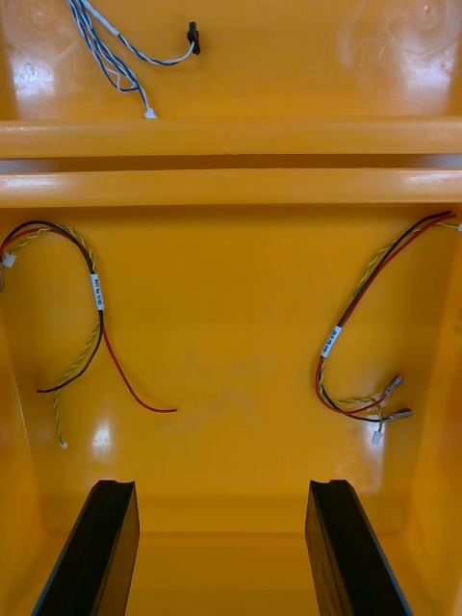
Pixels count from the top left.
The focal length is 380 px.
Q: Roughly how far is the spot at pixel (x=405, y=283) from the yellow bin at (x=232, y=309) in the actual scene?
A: It's about 115 mm.
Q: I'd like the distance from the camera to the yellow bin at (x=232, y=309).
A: About 255 mm.
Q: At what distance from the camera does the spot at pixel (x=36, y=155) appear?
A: Estimated at 165 mm.
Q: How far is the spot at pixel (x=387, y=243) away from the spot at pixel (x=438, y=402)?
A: 120 mm
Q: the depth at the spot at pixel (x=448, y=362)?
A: 254 mm from the camera.
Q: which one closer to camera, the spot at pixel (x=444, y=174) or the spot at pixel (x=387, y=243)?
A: Looks like the spot at pixel (x=444, y=174).
